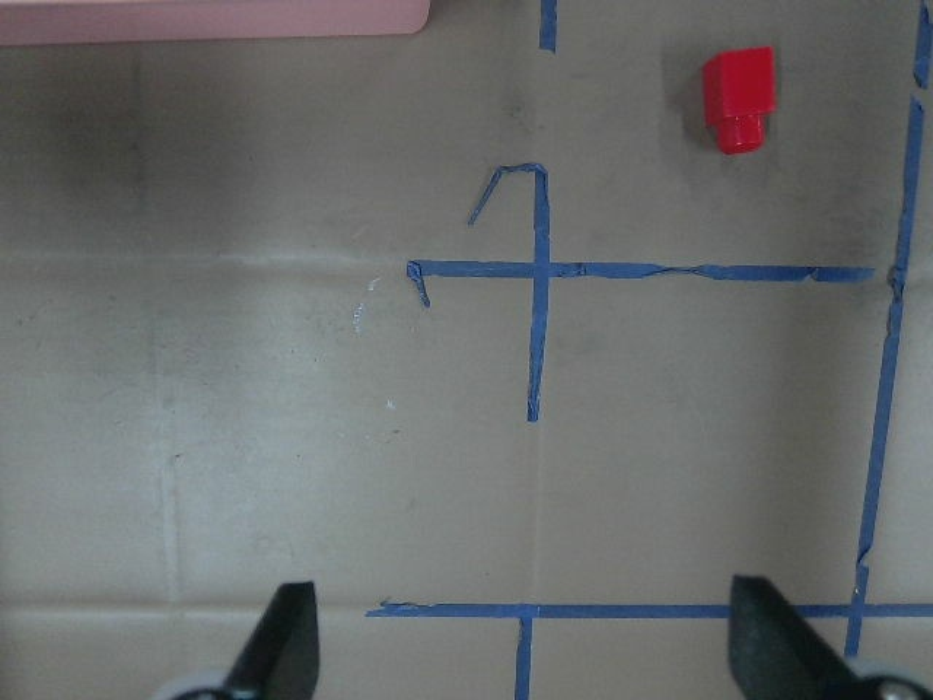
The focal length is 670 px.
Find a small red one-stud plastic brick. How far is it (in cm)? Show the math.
Position in the image: (739, 98)
Edge pixels: (737, 49), (742, 151)
Apparent size = sqrt((742 - 737)^2 + (151 - 49)^2) = 102 px
True size ≈ 5.8 cm
Depth = focal length * true size / apparent size = 670 * 5.8 / 102 = 38.1 cm
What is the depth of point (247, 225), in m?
0.430
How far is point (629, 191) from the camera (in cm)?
43.3
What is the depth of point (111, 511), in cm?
46.0
